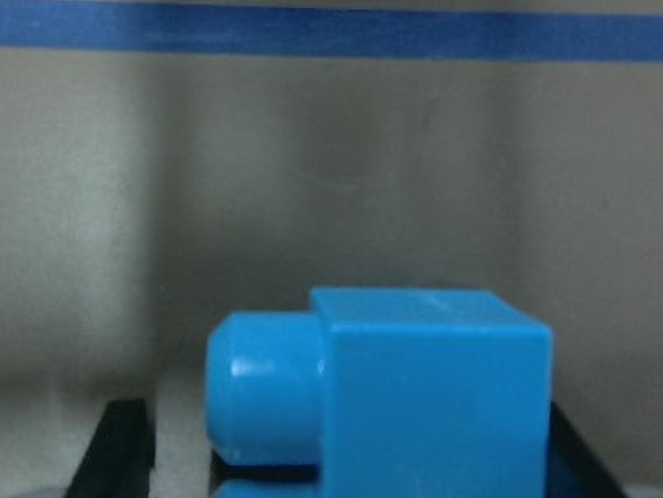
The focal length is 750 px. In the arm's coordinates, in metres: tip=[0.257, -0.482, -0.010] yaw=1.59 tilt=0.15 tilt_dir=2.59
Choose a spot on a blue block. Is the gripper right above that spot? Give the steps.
Blue block: pixel (410, 394)
Spot straight below the gripper: (338, 425)
Error right in the picture ~ 0.006 m
Error up in the picture ~ 0.018 m
Picture right, in the arm's axes = (cos(yaw), sin(yaw)) = (cos(1.59), sin(1.59)) = (-0.019, 1.000)
Picture up, in the arm's axes = (-sin(yaw), cos(yaw)) = (-1.000, -0.019)
Move = error right * picture right + error up * picture up = 0.006 * (-0.019, 1.000) + 0.018 * (-1.000, -0.019) = (-0.018, 0.006) m
Target = tip + move = (0.257, -0.482) + (-0.018, 0.006) = (0.239, -0.476) m
Length of the move = sqrt((-0.018)**2 + 0.006**2) = 0.019 m
Lined up (within 0.02 m)? 0.019 < 0.02, so yes
